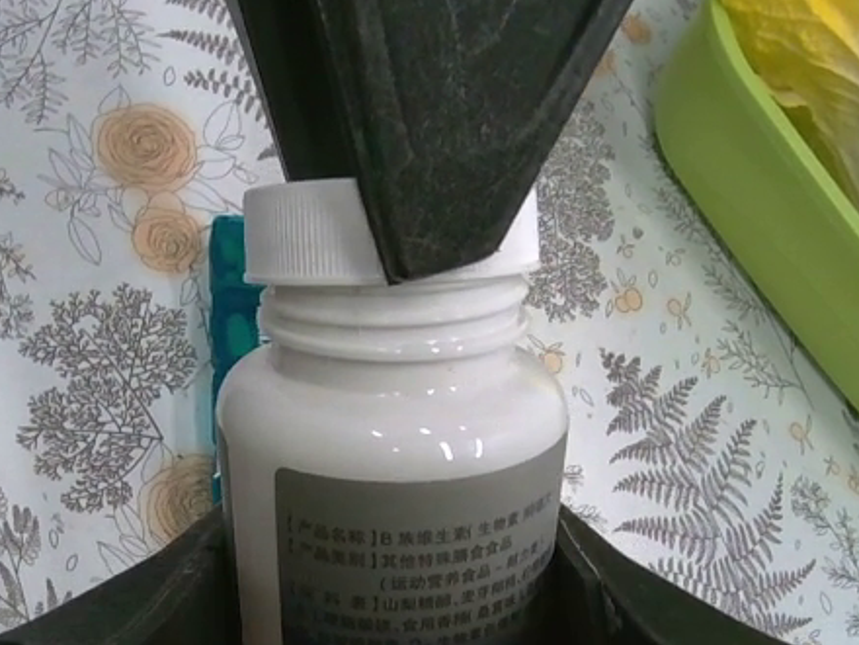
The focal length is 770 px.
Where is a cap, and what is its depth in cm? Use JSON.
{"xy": [307, 227], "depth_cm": 9.2}
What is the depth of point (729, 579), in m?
0.343
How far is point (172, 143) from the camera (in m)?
0.309
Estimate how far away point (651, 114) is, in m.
0.404
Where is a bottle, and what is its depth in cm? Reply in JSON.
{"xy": [393, 430], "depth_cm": 9.3}
